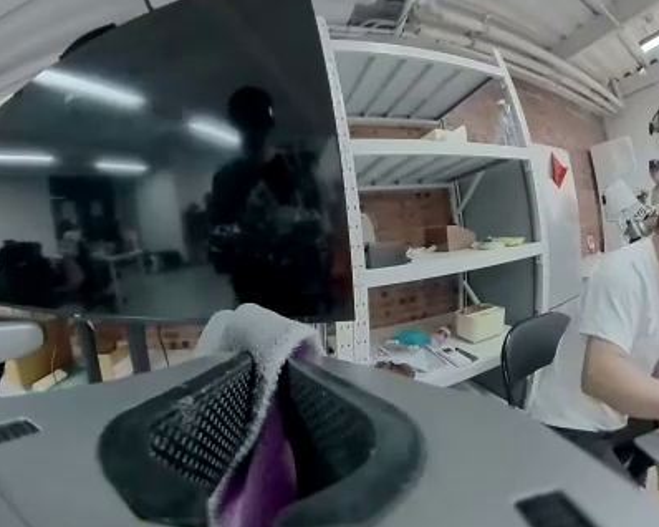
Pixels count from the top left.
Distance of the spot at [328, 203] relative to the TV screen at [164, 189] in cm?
30.4 centimetres

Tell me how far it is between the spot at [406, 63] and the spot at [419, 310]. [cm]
141.9 centimetres

